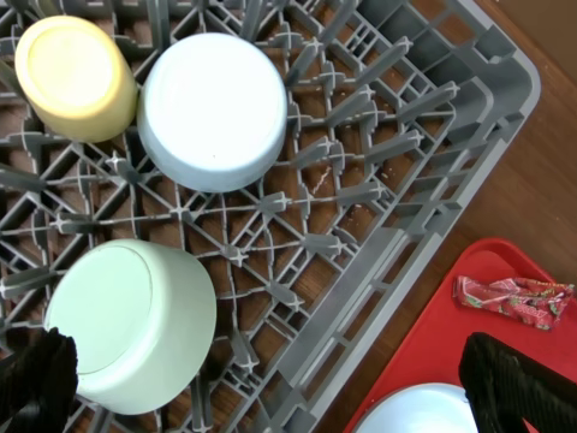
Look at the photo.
The crinkled red wrapper is at a depth of 404 mm.
The yellow cup sits 202 mm from the gripper's fingertips.
To center on the crinkled red wrapper, the arm must translate right.
